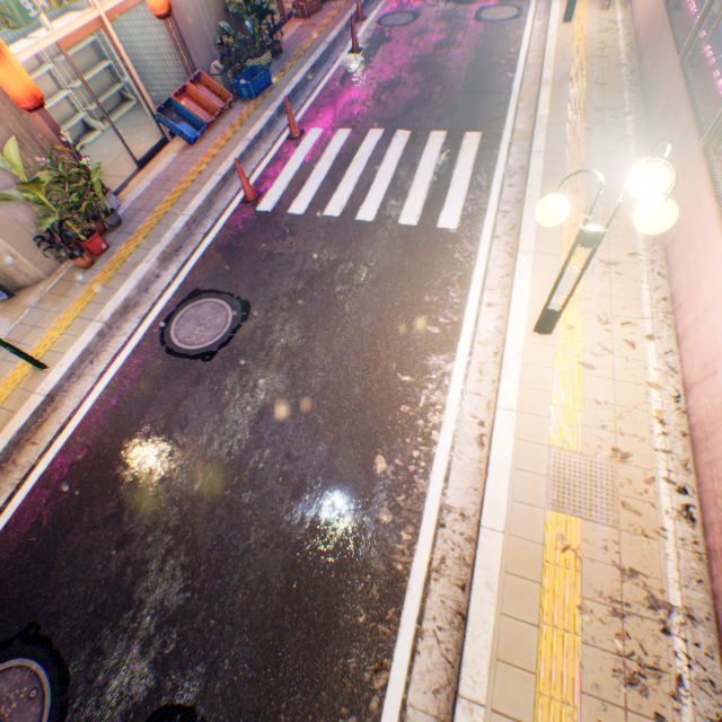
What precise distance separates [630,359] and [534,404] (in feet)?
4.53

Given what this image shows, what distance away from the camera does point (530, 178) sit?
6.55m

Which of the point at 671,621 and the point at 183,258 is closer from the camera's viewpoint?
the point at 671,621

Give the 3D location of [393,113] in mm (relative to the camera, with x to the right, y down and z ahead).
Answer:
(788, -6066, 8844)

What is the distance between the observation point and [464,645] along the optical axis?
3.25m

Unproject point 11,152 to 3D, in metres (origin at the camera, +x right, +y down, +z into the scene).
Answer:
(-5.43, -3.23, 5.61)

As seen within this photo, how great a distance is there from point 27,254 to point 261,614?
7.13 meters

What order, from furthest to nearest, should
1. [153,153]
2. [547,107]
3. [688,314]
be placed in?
[153,153] > [547,107] > [688,314]

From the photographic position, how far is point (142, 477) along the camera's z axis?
4.70m

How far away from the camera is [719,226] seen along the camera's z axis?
3979 millimetres

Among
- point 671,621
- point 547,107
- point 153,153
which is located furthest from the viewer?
point 153,153

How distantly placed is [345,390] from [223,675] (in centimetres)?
323

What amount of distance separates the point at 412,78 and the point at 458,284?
7.51 meters

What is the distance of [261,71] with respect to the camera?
9.95m

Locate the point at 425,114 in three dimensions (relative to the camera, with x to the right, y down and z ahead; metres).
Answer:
(1.55, -5.88, 8.62)

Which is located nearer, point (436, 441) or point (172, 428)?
point (436, 441)

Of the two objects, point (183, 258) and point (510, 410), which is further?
point (183, 258)

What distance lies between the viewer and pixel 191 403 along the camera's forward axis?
5199 mm

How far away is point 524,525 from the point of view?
3.68 meters

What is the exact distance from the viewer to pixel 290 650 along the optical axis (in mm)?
3557

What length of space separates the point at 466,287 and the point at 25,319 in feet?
24.7

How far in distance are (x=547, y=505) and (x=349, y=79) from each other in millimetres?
11611

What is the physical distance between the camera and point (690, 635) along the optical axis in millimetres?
3080
